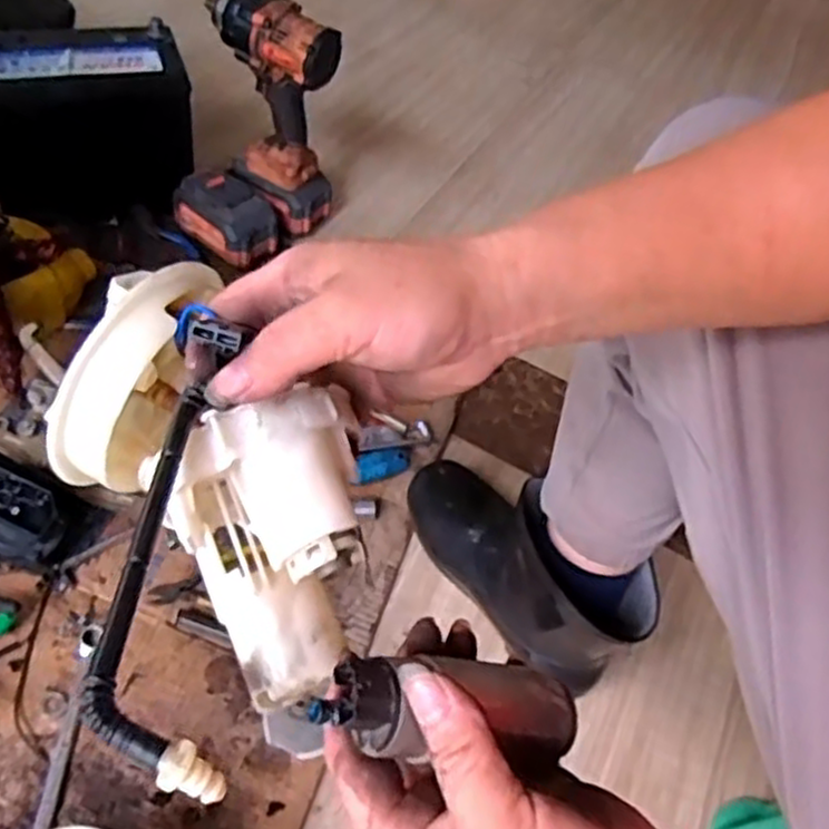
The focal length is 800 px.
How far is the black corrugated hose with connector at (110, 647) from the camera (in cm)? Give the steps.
Opposite edges: (189, 386), (210, 805)
Physical size ≈ 14.7 cm
Size in pixels = √((210 - 189)² + (805 - 386)²) = 420 px
Distance from the camera = focal length · physical size / size in pixels = 800 · 14.7 / 420 = 28.0 cm
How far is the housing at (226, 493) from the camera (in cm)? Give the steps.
Opposite edges: (82, 343), (348, 654)
Physical size ≈ 17.7 cm
Size in pixels = √((348 - 82)² + (654 - 343)²) = 409 px
Distance from the camera = focal length · physical size / size in pixels = 800 · 17.7 / 409 = 34.6 cm
